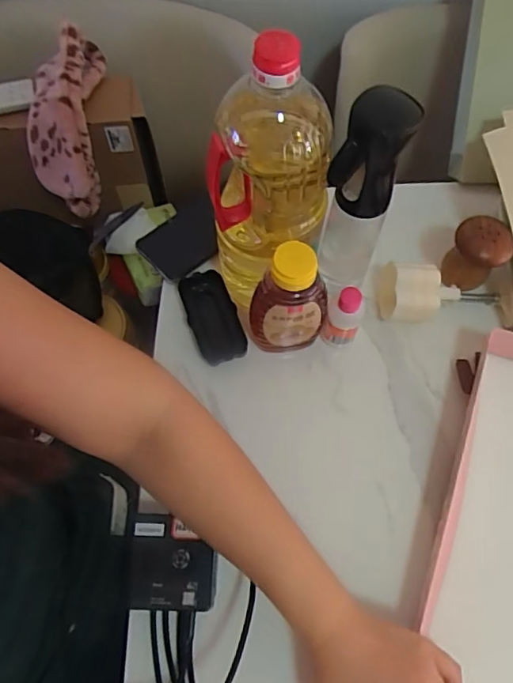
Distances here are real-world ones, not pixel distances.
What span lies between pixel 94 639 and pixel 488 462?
43.2 cm

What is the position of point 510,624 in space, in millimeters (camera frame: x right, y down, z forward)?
(249, 278, 500)

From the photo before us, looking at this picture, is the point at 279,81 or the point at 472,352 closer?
the point at 279,81

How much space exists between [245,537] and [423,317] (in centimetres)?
31.5

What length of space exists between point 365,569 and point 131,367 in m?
0.30

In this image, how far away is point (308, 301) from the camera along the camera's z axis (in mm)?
480

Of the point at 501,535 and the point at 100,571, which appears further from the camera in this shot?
the point at 501,535

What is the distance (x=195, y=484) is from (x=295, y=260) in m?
0.21

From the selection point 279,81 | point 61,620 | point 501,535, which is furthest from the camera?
point 501,535

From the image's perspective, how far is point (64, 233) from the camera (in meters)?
0.71

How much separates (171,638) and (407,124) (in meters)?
0.48

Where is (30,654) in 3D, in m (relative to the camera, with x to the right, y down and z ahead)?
(-0.189, 0.262, 0.427)

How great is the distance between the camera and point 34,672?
0.43 m

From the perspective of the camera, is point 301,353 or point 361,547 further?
point 301,353

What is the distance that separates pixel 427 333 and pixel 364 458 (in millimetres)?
160

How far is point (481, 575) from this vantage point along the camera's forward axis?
1.729ft

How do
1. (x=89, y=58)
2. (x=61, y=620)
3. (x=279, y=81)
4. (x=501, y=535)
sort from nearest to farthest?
1. (x=279, y=81)
2. (x=61, y=620)
3. (x=501, y=535)
4. (x=89, y=58)

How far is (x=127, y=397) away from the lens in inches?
14.48

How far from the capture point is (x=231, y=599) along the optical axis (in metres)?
0.50

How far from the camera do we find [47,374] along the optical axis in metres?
0.33

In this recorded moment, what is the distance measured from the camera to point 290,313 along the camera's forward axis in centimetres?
48.4

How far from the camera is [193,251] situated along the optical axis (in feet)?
2.00

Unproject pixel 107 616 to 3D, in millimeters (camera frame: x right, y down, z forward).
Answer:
(-136, 252, 466)
